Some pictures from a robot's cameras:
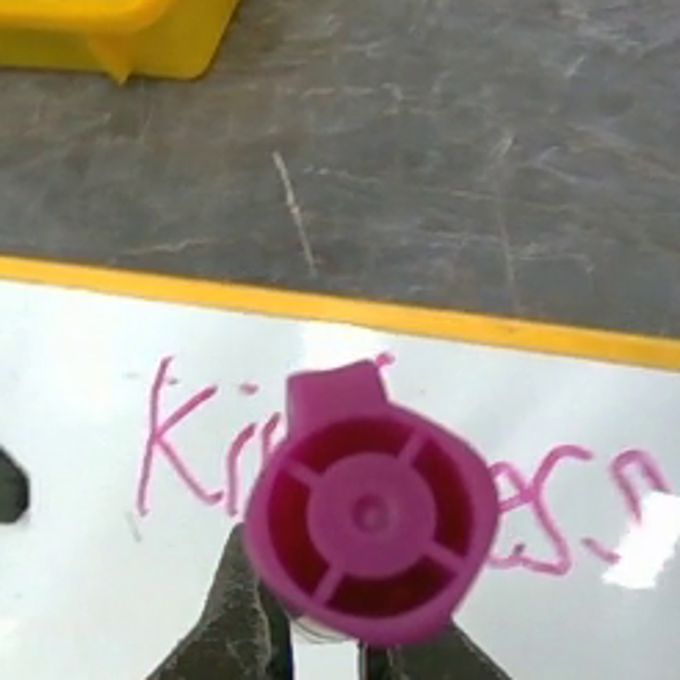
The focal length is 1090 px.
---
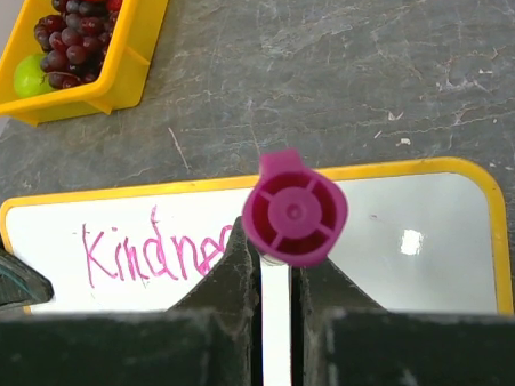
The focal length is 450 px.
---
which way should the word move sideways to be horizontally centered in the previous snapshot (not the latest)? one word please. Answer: left
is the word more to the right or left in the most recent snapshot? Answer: left
